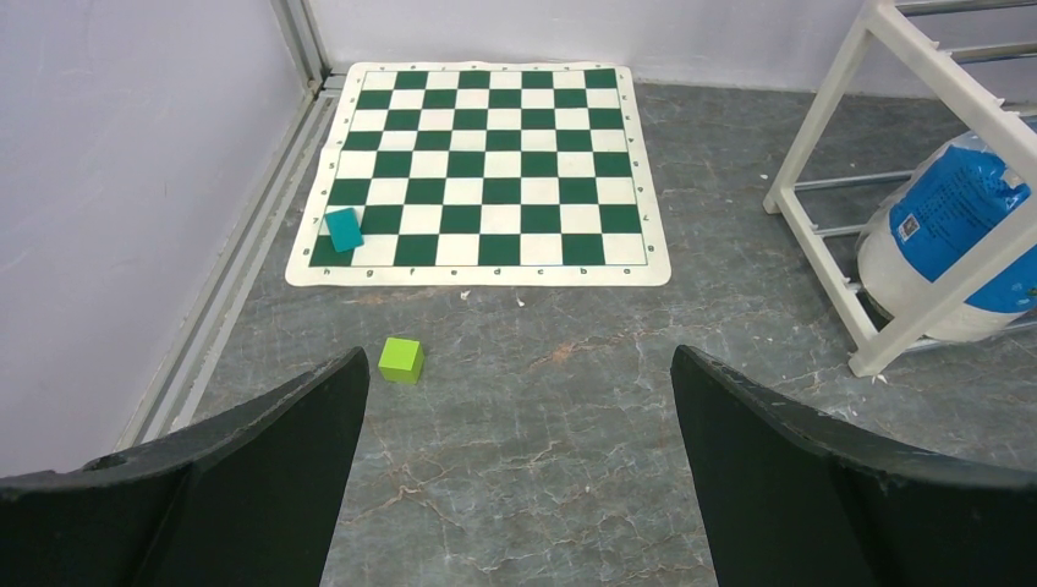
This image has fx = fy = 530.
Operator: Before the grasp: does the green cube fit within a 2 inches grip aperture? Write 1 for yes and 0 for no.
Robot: 1
